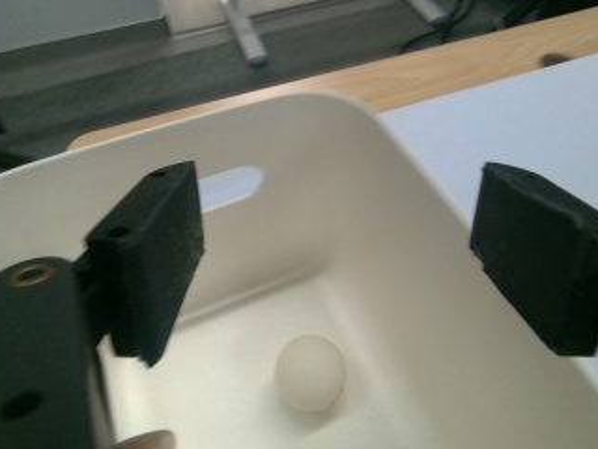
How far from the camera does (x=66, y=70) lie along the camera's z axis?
156.8cm

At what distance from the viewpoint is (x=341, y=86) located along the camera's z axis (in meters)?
0.452

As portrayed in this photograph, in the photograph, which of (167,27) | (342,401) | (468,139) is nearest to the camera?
(342,401)

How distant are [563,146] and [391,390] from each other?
28.3 cm

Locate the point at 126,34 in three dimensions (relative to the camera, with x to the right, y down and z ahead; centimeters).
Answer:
(-69.4, -76.4, 164.4)

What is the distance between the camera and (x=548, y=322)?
0.082m

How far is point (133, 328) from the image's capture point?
0.080 m

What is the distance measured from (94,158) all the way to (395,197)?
0.438 ft

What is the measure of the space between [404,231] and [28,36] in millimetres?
1905

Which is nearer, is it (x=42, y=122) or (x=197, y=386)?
(x=197, y=386)

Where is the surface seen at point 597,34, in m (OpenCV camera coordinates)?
(0.391, -0.249, 0.515)

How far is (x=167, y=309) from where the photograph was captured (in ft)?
0.286

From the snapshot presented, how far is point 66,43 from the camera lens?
161.0 centimetres

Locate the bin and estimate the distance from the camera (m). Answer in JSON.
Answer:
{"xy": [398, 298], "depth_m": 0.222}

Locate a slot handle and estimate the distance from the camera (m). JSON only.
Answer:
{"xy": [227, 184], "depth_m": 0.342}

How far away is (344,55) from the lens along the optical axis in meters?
1.632

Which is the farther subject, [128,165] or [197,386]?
[197,386]

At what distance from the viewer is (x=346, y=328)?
10.82 inches

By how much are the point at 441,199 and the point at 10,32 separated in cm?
193.6
